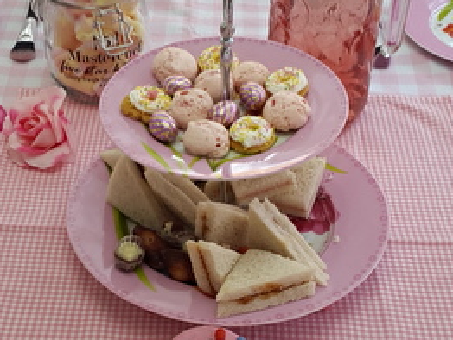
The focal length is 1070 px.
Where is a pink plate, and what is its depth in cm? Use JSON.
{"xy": [196, 306], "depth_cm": 79.1}
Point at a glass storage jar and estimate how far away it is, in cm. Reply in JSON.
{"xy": [92, 21], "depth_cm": 99.3}
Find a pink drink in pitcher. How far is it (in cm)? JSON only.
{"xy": [329, 11], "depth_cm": 94.2}
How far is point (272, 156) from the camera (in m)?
0.80
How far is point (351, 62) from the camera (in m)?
0.97
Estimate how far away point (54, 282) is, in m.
0.85
